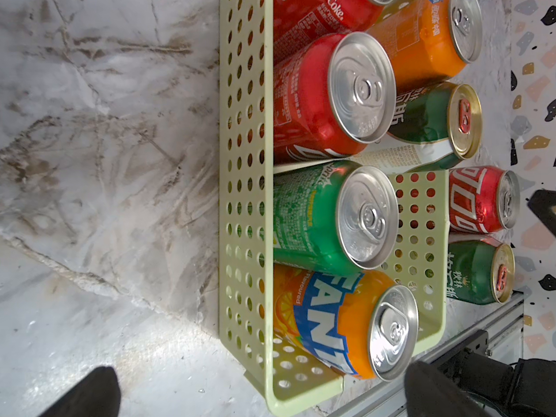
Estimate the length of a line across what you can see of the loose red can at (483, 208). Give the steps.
Actual span ≈ 6.2 cm
Opposite edges: (483, 166), (484, 233)
Span in pixels = √((484 - 483)² + (233 - 166)²) = 67 px
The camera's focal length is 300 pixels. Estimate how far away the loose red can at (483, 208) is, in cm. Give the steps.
Distance from the camera = focal length · actual span / span in pixels = 300 · 6.2 / 67 = 27.8 cm
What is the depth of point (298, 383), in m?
0.19
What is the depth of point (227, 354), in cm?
25.0
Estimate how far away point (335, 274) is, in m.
0.18
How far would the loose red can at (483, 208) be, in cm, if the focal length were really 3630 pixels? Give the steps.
Distance from the camera = focal length · actual span / span in pixels = 3630 · 6.2 / 67 = 335.9 cm
